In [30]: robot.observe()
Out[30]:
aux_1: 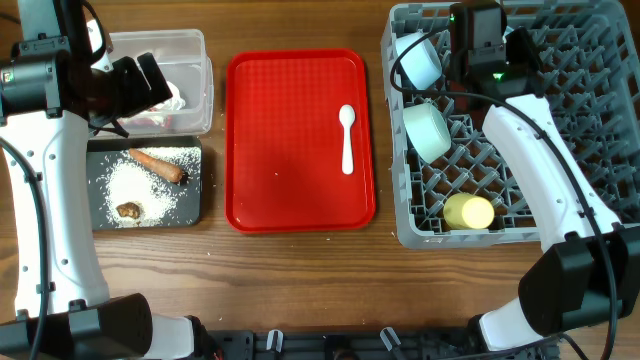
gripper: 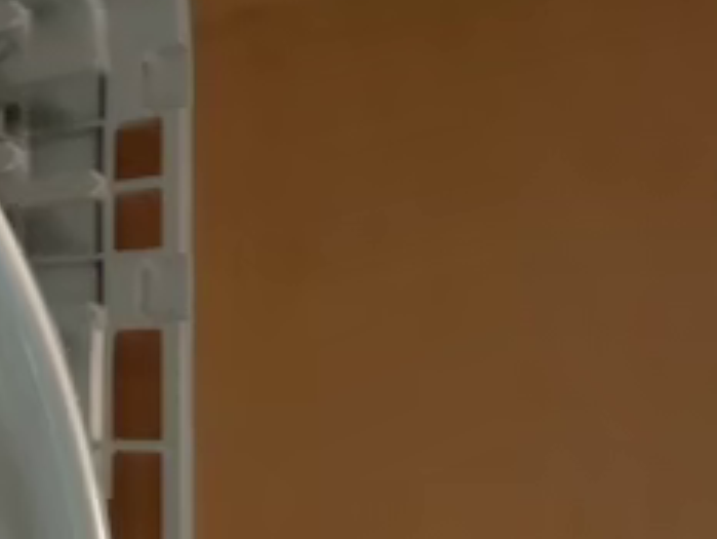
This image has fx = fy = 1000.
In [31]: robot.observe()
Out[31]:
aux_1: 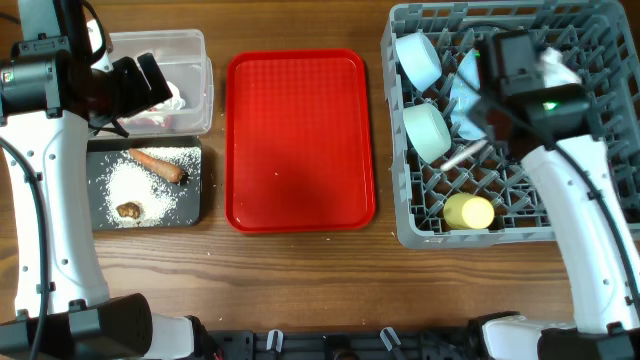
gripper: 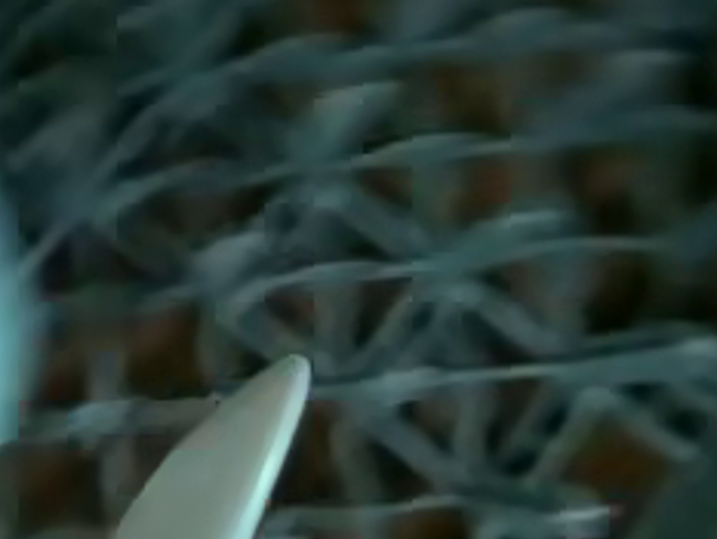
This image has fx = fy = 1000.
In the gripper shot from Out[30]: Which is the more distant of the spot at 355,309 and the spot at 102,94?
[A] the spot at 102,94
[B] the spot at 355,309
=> B
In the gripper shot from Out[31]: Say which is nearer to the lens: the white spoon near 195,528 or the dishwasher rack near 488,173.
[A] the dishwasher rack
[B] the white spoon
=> B
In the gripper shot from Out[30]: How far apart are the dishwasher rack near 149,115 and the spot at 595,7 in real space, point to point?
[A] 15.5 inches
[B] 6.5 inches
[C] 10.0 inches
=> C
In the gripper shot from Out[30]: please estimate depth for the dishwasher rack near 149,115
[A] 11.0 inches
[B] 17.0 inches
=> B
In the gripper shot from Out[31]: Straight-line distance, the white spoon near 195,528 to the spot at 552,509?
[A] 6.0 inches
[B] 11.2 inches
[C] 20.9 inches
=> B
